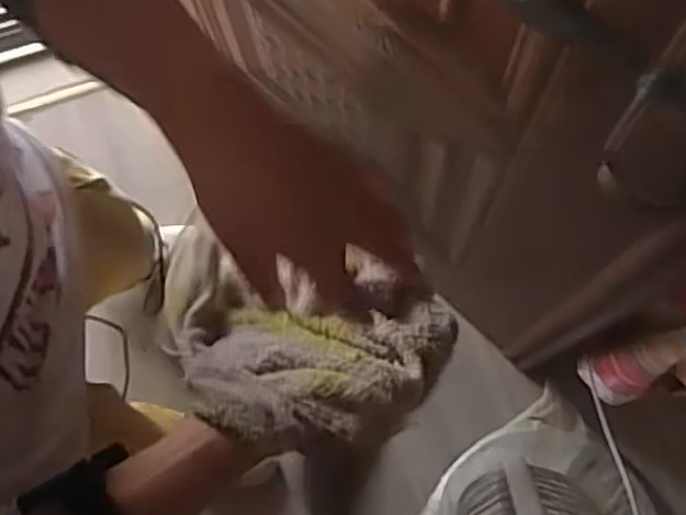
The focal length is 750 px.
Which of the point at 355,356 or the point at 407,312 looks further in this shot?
the point at 407,312

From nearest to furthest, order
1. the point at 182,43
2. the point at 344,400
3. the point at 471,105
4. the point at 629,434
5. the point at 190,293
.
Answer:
the point at 182,43, the point at 344,400, the point at 190,293, the point at 471,105, the point at 629,434

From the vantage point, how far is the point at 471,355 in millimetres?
1375

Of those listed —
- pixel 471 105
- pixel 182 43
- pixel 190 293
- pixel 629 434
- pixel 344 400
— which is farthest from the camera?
pixel 629 434

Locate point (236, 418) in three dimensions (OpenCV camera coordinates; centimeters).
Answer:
(-6.2, 9.5, 44.5)

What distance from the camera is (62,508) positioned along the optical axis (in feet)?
1.434

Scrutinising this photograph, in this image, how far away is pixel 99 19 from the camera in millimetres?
333

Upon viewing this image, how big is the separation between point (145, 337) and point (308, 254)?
35.08 inches

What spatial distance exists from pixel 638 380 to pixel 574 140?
44.7 cm

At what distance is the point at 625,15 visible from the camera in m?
0.368

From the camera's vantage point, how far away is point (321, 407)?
438 millimetres

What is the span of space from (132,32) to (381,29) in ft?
1.380

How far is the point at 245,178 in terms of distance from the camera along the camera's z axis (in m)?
0.368

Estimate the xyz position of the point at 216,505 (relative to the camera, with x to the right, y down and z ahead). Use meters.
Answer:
(-0.202, 0.398, 1.219)

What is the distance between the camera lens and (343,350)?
0.466m

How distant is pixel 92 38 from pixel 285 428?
0.231 m

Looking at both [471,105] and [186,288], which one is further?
[471,105]

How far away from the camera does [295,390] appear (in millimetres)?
443

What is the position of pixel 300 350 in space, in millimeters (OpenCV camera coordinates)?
(-26, 58, 469)

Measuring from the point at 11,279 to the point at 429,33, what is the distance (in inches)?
16.40

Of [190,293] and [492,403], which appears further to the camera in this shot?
[492,403]

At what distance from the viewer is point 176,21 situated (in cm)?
34.0
